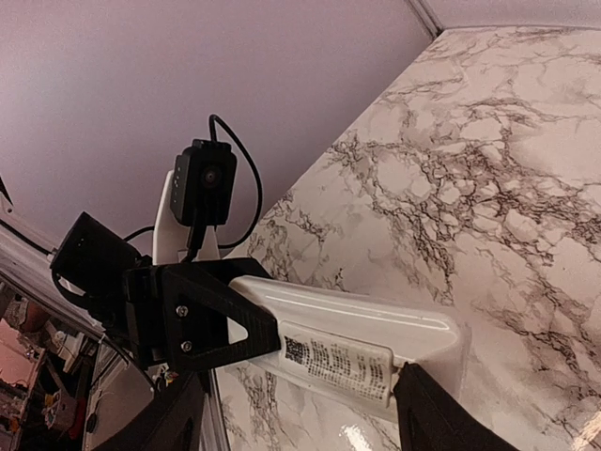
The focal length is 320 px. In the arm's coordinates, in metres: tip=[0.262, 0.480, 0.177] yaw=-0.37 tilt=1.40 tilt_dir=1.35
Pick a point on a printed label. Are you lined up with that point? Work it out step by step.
Printed label: pixel (358, 366)
Spot straight below the gripper: (353, 405)
Offset right in the image ~ 0.010 m
Offset up in the image ~ 0.010 m
Image right, in the arm's axes = (cos(yaw), sin(yaw)) = (cos(-0.37), sin(-0.37)) = (0.932, -0.362)
Image up, in the arm's axes = (-sin(yaw), cos(yaw)) = (0.362, 0.932)
Move = offset right * image right + offset up * image up = 0.010 * (0.932, -0.362) + 0.010 * (0.362, 0.932) = (0.013, 0.006) m
Goal = tip + move = (0.262, 0.480) + (0.013, 0.006) = (0.275, 0.486) m
Distance to move = sqrt(0.013**2 + 0.006**2) = 0.014 m
Lined up (within 0.02 m)? 0.014 < 0.02, so yes
